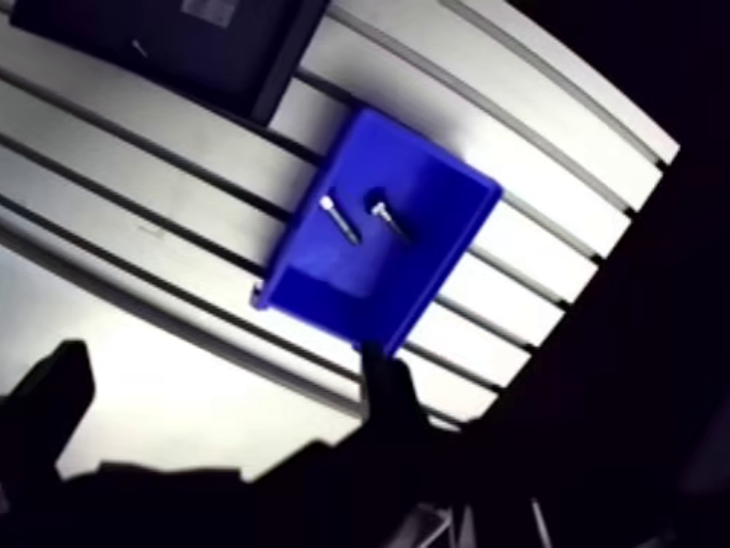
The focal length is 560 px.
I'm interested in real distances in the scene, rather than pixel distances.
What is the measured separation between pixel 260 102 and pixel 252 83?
0.025 metres

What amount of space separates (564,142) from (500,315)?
0.507 ft

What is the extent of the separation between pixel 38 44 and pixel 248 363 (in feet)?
1.029

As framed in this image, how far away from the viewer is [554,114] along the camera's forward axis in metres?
0.395

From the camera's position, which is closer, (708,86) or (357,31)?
(357,31)

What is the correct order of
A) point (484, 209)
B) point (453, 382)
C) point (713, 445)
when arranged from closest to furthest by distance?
point (484, 209) < point (453, 382) < point (713, 445)

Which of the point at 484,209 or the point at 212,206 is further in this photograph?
the point at 212,206

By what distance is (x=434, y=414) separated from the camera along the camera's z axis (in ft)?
1.678

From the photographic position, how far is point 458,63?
0.376 meters

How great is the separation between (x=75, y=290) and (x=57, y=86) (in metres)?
0.167

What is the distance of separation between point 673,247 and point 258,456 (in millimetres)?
1301

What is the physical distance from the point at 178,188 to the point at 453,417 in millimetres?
316

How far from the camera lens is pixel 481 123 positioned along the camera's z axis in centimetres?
39.5

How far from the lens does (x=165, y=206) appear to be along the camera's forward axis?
1.330ft

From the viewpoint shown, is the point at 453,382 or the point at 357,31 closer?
the point at 357,31

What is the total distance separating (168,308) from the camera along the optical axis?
44.4 centimetres

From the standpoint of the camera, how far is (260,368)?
46.5 cm

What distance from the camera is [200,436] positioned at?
486 mm

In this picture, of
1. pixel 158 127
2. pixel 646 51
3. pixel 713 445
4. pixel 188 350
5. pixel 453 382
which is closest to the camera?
pixel 158 127

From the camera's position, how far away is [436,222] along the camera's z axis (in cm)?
40.5

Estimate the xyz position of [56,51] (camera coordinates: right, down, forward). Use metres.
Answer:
(-0.227, -0.169, 0.347)

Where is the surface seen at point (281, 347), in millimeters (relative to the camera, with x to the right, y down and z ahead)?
(-70, 62, 468)

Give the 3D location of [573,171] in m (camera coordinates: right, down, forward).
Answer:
(0.169, -0.083, 0.426)
